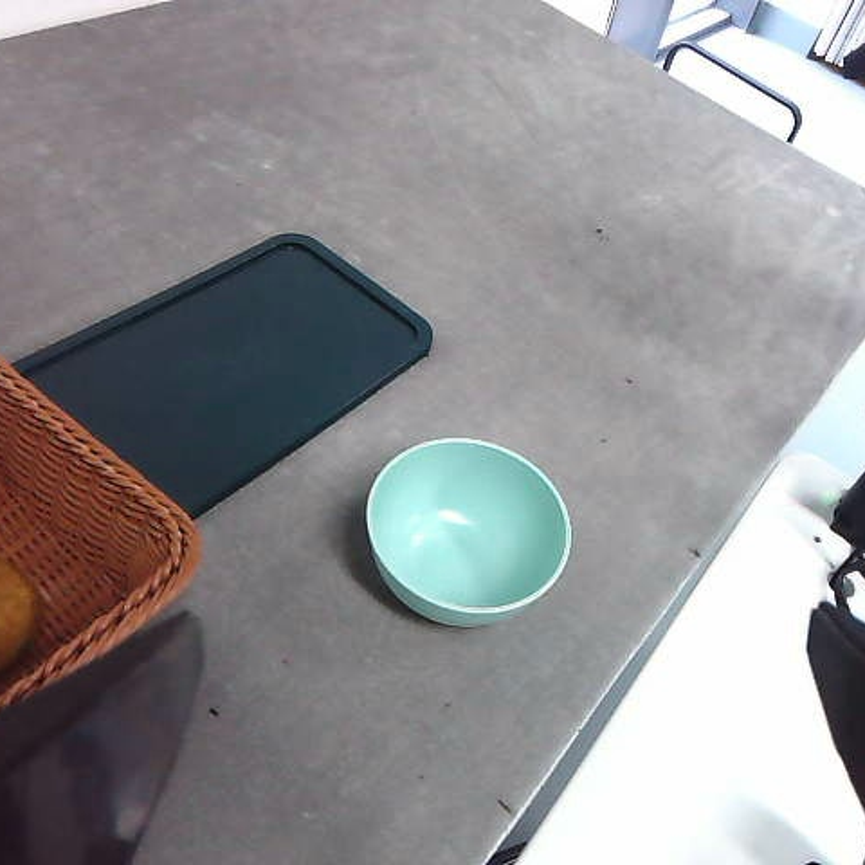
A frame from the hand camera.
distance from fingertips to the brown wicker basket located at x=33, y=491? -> 16.8 inches
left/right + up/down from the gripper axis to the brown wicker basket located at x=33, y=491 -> left 10.4 inches and down 4.7 inches
